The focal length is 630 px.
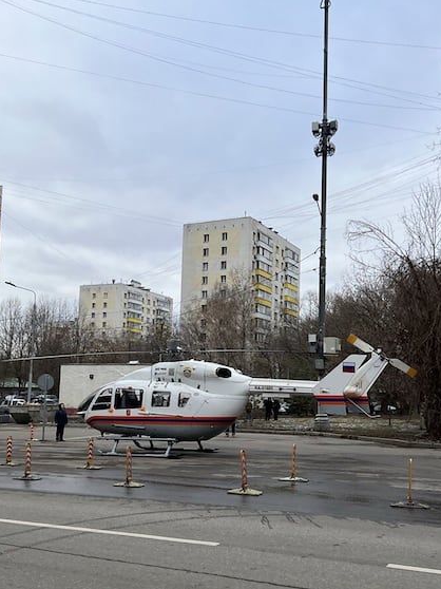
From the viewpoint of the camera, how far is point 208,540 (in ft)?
24.7

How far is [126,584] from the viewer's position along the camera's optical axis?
5.62 metres

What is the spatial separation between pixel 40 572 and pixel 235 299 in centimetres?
5219

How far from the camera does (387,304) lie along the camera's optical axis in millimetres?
31108

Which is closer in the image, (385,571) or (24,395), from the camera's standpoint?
(385,571)

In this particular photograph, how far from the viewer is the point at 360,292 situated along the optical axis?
4360 cm

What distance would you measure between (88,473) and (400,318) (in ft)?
57.9

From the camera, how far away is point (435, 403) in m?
27.4

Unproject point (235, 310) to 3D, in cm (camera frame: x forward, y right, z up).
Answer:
(5662, 137, -152)

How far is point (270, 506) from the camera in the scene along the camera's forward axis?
1032cm

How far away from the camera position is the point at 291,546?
7.34 m

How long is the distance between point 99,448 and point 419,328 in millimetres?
14441

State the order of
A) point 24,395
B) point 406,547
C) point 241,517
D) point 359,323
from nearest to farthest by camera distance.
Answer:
point 406,547, point 241,517, point 359,323, point 24,395

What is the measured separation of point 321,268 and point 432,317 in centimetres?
600

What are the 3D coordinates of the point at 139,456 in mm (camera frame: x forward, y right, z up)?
(20234, -2656, -5340)

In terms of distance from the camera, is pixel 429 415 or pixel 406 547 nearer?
pixel 406 547

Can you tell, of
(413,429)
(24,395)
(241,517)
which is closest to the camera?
(241,517)

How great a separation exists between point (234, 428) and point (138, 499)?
22.1m

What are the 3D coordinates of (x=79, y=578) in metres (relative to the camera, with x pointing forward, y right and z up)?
(5.78, -1.35, -2.72)

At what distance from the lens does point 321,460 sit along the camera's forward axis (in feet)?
62.3

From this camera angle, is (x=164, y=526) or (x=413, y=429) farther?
(x=413, y=429)

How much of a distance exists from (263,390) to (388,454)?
505 cm

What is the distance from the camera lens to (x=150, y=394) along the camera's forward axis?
21538 millimetres
